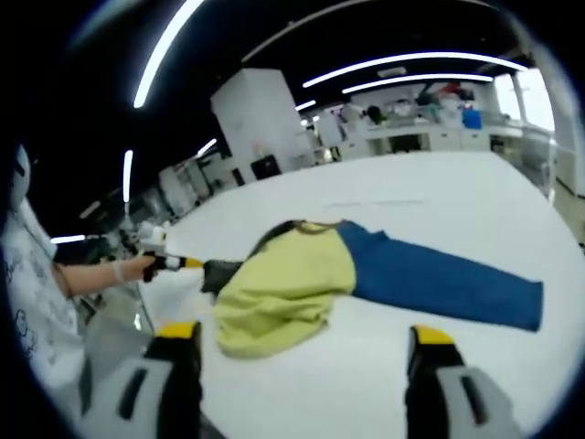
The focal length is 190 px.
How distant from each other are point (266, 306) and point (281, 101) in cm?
355.5

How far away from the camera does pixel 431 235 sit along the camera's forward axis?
305 millimetres

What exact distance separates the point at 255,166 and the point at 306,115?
11.690 ft

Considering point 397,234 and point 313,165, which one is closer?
point 397,234

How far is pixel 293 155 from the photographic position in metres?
2.972

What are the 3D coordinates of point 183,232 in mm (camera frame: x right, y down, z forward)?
(-749, -22, 1044)

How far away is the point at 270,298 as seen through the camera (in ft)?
0.864

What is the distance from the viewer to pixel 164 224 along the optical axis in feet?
4.747

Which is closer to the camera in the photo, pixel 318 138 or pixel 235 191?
pixel 235 191

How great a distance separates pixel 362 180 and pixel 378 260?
471 millimetres

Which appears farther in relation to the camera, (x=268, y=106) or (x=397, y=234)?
(x=268, y=106)

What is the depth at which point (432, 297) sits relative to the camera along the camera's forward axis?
0.660 feet

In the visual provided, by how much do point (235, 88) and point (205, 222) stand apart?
275.6cm

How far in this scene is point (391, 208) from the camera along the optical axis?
0.442m

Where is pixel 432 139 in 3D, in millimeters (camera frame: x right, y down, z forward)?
(1492, -1104, 1599)

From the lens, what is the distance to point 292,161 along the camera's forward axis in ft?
9.838

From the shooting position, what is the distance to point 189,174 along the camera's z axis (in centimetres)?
501.5

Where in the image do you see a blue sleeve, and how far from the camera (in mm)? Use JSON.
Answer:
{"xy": [439, 279], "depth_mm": 219}
